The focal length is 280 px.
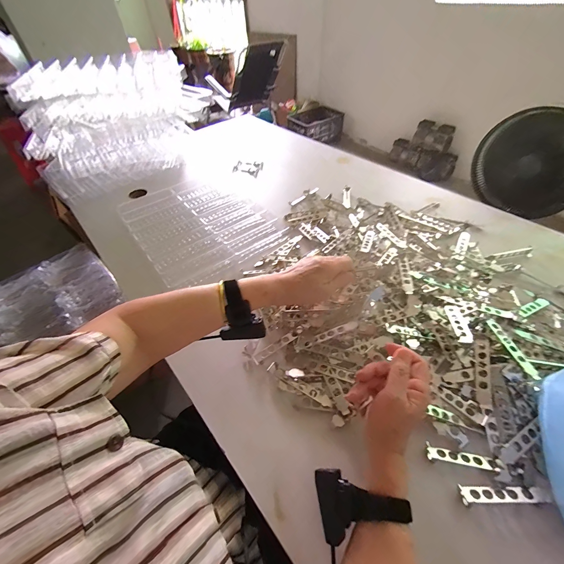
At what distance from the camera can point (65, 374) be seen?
26.0 centimetres

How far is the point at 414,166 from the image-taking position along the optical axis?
2187 millimetres

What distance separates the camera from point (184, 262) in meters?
0.666

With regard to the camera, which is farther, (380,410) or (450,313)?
(450,313)

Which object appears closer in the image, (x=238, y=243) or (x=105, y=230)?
(x=238, y=243)

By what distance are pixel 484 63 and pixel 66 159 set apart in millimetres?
2576

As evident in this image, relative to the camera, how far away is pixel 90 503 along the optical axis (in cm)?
20.2

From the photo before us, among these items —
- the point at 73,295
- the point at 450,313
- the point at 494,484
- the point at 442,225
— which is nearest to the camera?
the point at 494,484

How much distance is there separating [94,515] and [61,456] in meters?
0.049

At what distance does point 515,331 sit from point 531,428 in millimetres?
162

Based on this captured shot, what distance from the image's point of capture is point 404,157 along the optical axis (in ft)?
7.369

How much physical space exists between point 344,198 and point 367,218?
0.100 m

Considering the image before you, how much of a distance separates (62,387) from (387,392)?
0.346 meters

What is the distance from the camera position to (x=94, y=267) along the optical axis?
0.969m

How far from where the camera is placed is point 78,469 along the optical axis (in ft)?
0.697

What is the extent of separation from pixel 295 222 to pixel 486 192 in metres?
0.739

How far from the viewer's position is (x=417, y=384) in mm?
359

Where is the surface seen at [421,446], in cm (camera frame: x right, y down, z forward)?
(19.5, 23.1, 38.9)

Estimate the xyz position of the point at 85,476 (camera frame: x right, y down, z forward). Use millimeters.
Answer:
(-150, 149, 213)

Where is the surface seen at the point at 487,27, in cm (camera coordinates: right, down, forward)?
(135.8, -168.6, 183.4)

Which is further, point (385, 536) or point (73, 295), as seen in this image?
point (73, 295)

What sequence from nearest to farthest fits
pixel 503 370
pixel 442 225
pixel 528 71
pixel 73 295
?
pixel 503 370
pixel 442 225
pixel 73 295
pixel 528 71

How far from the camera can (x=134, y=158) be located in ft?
2.972
